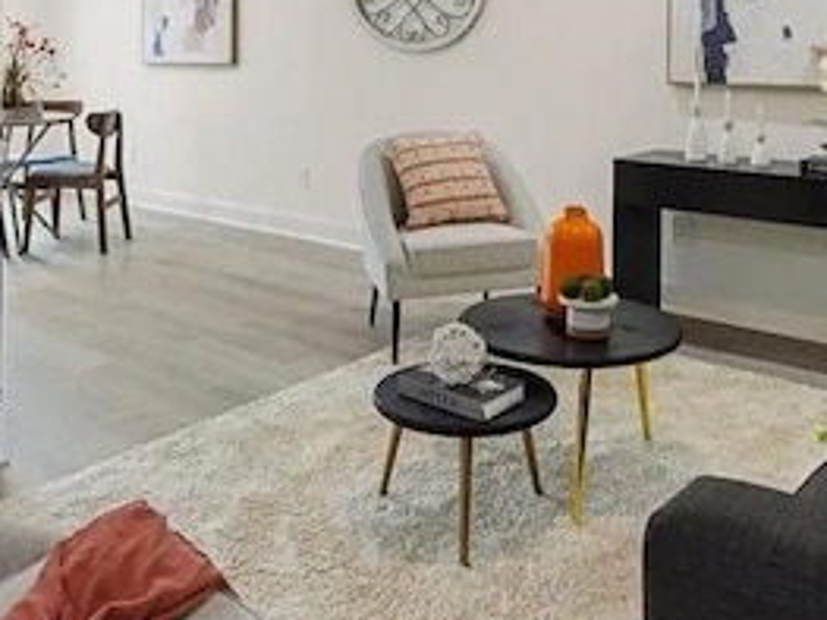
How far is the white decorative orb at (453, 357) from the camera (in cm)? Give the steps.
Endpoints: (456, 321), (456, 385)
True size: about 16.1 cm
Size in pixels = 385 - 321 = 64 px
Focal length: about 1080 px
Distance from the camera = focal length * true size / size in pixels = 1080 * 16.1 / 64 = 271.7 cm
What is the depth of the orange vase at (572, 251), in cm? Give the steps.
Endpoints: (558, 214), (557, 312)
True size: about 29.1 cm
Size in pixels = sqrt((558 - 557)^2 + (312 - 214)^2) = 98 px
Distance from the camera = focal length * true size / size in pixels = 1080 * 29.1 / 98 = 320.7 cm
